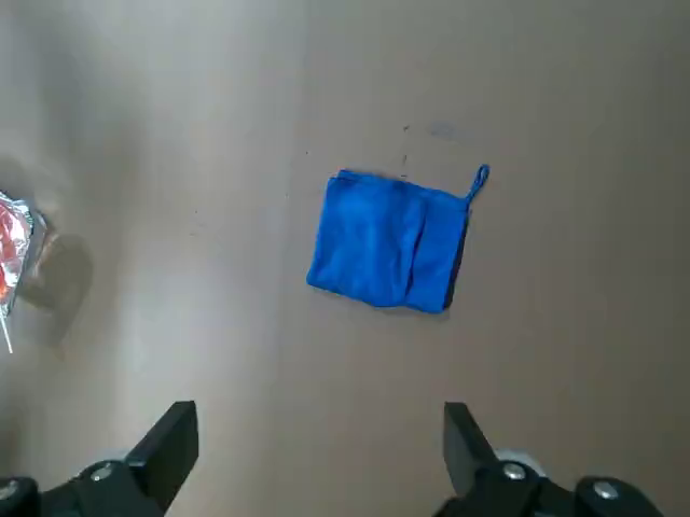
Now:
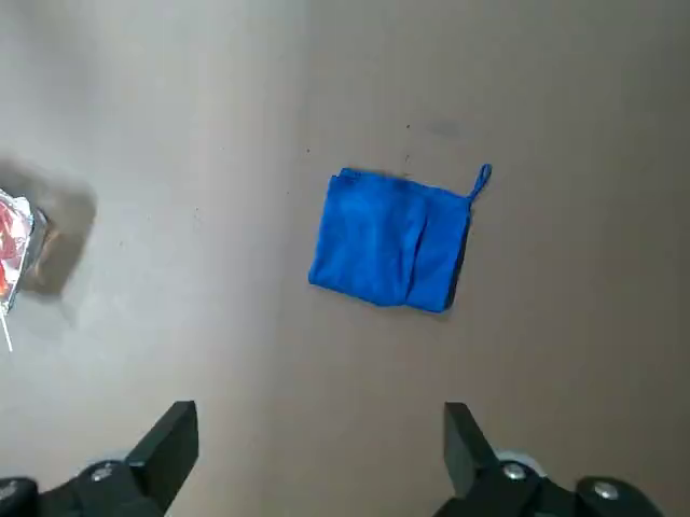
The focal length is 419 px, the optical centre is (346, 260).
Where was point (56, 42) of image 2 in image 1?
[55, 46]
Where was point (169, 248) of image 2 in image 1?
[168, 250]
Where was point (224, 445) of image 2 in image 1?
[224, 446]
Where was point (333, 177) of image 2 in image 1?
[331, 178]
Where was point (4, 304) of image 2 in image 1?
[4, 306]
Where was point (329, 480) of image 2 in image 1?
[328, 481]
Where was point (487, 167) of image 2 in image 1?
[485, 168]
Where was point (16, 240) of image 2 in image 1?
[16, 243]
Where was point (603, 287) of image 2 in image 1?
[600, 287]
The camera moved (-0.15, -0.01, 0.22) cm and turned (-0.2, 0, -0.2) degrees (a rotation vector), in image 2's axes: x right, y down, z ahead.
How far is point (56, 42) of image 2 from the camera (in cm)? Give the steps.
In image 1: (55, 46)
Lens distortion: small
Corrected for the turn = (55, 46) rotated by (0.2, 0, 0.2) degrees = (55, 43)
Parallax in x = 55 - 56 = -1 px, too small to triangulate
Depth by eye: about 49.7 cm
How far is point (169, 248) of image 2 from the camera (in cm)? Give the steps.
In image 1: (168, 250)
Lens distortion: small
Corrected for the turn = (168, 250) rotated by (0.2, 0, 0.2) degrees = (168, 248)
Parallax in x = 168 - 169 = -1 px, too small to triangulate
Depth by eye: about 52.0 cm
